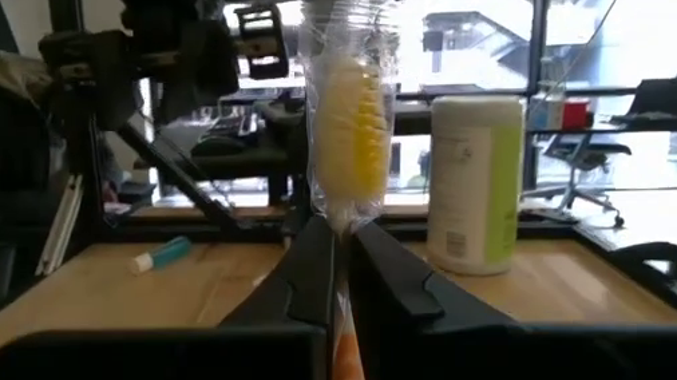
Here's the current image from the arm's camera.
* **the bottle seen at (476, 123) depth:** 0.498 m
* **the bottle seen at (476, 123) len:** 0.214 m
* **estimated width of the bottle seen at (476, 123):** 0.104 m
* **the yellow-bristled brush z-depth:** 0.108 m
